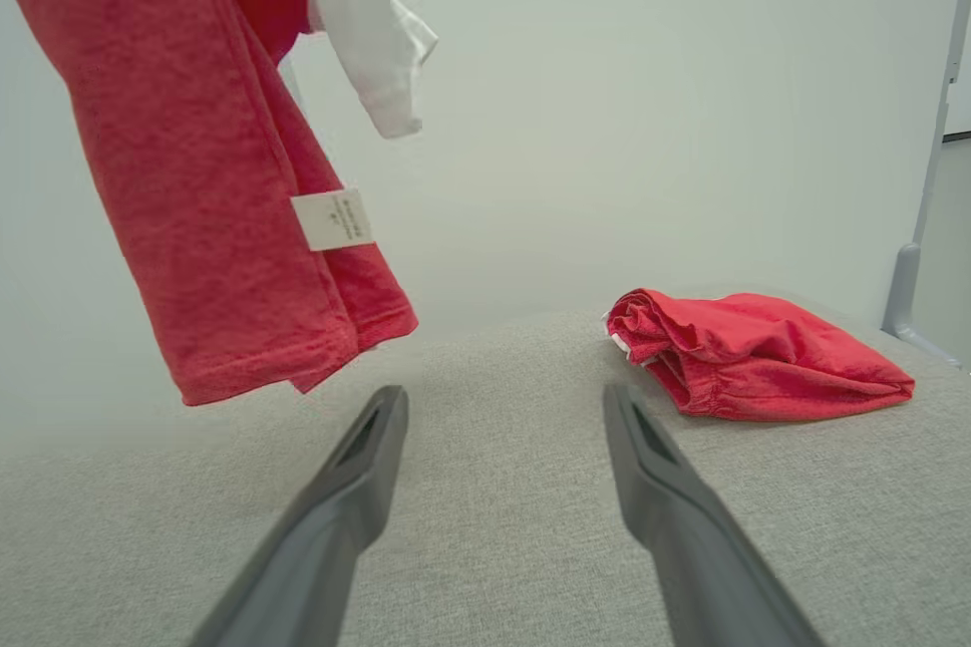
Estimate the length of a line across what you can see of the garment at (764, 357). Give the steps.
Real size ≈ 16.6 cm
Endpoints: (624, 351), (892, 363)
Size in pixels = sqrt((892 - 624)^2 + (363 - 351)^2) = 268 px
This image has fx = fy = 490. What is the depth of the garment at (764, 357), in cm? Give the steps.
Distance = focal length * real size / size in pixels = 490 * 16.6 / 268 = 30.4 cm
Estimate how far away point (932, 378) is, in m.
0.33
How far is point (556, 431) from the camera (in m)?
0.33
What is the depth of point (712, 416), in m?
0.32
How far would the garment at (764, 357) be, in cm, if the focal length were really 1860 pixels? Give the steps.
Distance = focal length * real size / size in pixels = 1860 * 16.6 / 268 = 115.2 cm
